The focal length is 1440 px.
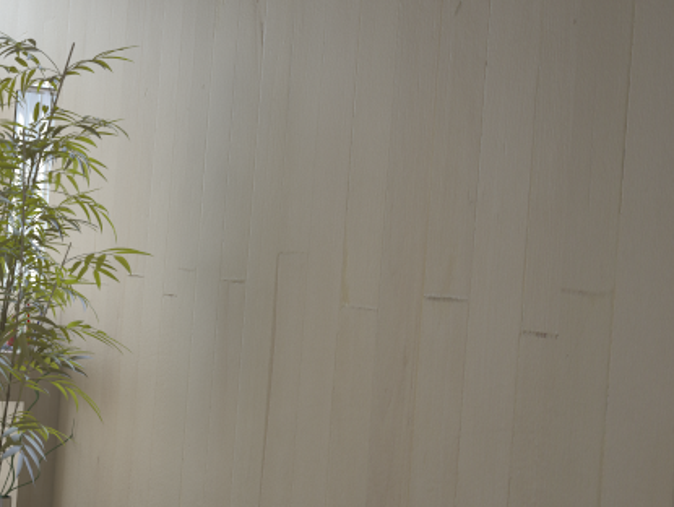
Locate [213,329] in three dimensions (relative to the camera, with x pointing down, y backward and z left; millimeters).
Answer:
(209, -3960, 341)

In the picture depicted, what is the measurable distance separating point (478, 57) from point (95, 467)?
251cm

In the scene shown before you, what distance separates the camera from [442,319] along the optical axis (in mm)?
2887

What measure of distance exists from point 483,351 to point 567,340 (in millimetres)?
269

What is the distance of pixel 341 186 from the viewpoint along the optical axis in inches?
131

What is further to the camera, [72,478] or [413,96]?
[72,478]

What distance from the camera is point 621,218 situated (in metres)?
2.41

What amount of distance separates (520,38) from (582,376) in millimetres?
665

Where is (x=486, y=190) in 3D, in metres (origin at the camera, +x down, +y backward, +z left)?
(-0.12, -2.78, -0.29)

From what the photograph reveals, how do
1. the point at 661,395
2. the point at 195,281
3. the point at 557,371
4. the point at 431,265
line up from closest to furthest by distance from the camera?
the point at 661,395, the point at 557,371, the point at 431,265, the point at 195,281

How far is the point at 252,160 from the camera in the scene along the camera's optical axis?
3.81 meters

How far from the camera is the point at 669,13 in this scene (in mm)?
2337

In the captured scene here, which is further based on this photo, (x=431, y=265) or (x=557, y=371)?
(x=431, y=265)

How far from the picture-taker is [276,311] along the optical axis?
11.8 feet

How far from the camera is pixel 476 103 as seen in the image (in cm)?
283

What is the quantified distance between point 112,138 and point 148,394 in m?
0.99

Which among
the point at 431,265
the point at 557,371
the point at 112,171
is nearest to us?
the point at 557,371

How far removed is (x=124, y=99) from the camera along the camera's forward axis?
4822 mm

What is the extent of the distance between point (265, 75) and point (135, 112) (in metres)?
1.05

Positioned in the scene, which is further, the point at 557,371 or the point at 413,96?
the point at 413,96

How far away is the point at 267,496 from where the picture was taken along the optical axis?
3566 millimetres

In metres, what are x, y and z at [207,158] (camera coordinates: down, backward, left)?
(-0.27, -4.10, 0.37)

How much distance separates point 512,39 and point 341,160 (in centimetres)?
71
